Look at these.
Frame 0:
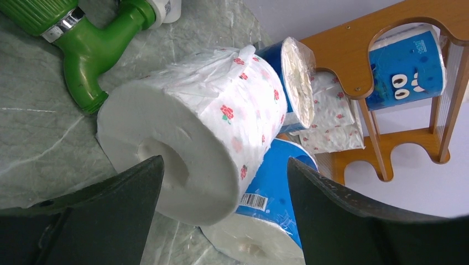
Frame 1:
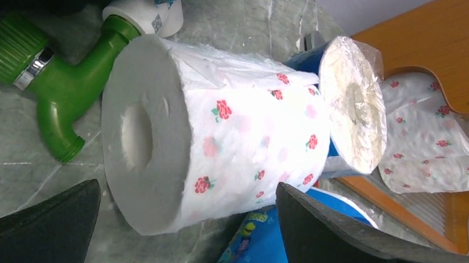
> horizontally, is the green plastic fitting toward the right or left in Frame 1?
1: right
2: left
2: left
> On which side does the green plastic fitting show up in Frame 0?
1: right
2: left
2: left
